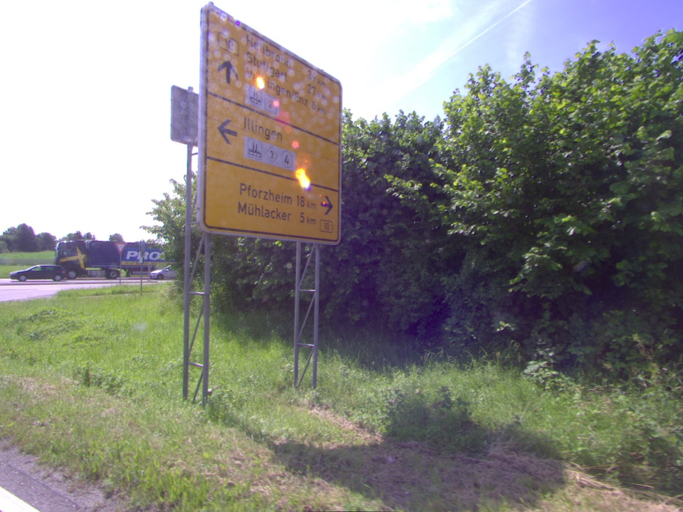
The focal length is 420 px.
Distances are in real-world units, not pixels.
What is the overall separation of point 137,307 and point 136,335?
615cm

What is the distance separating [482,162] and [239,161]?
410 cm

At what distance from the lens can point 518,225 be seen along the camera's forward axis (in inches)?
276

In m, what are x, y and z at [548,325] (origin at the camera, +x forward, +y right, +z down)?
(6.52, 3.27, 1.06)

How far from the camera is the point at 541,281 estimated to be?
21.0 ft

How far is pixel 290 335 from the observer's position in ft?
30.8

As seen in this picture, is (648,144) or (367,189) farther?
(367,189)

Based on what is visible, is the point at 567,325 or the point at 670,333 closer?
the point at 670,333

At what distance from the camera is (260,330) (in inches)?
397

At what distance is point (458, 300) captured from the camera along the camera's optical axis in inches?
303

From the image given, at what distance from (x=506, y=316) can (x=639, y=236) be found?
2.29 metres

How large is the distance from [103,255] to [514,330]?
48514mm

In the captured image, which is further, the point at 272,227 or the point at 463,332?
the point at 463,332

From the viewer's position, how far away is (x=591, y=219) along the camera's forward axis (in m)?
5.95

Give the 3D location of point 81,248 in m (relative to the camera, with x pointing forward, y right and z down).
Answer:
(44.63, -27.22, -0.73)

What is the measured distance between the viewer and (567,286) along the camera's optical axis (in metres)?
6.10

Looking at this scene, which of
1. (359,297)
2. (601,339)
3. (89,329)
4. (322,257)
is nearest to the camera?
(601,339)

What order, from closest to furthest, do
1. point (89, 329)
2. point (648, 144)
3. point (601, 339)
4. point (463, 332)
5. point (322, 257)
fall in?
point (648, 144), point (601, 339), point (463, 332), point (322, 257), point (89, 329)

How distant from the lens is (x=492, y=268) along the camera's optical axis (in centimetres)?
739

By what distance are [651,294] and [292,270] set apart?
6.37 metres

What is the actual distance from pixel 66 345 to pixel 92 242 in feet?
137

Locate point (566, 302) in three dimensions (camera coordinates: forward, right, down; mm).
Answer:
(6917, 3769, 743)

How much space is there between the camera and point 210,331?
398 inches
